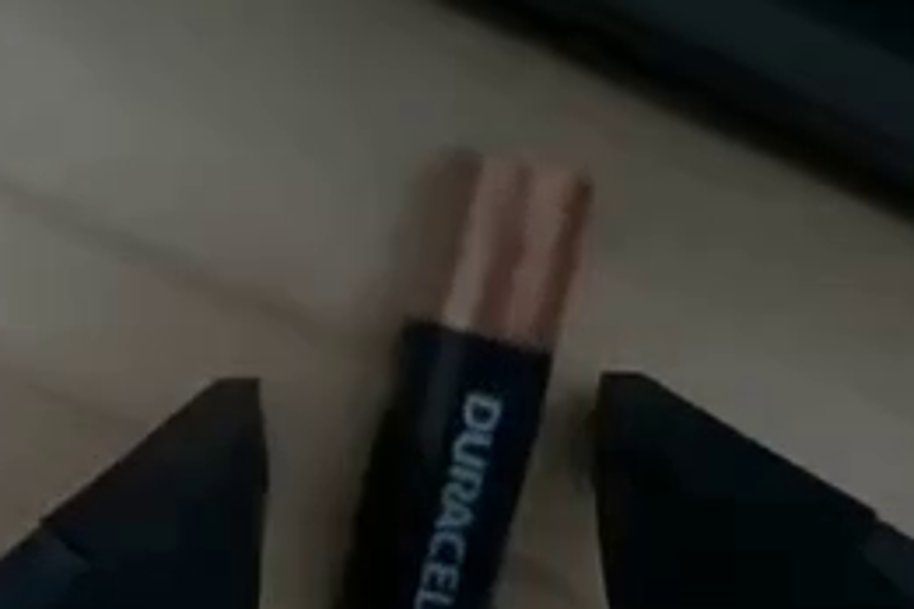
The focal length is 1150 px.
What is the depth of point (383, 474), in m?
0.106
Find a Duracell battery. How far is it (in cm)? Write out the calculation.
Position in the image: (446, 467)
Edges: (385, 408), (531, 447)
Apparent size = √((531 − 385)² + (447 − 408)²) = 151 px
True size ≈ 1.4 cm
Distance from the camera = focal length × true size / apparent size = 1150 × 1.4 / 151 = 10.7 cm
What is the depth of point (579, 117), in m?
0.112
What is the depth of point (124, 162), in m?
0.110
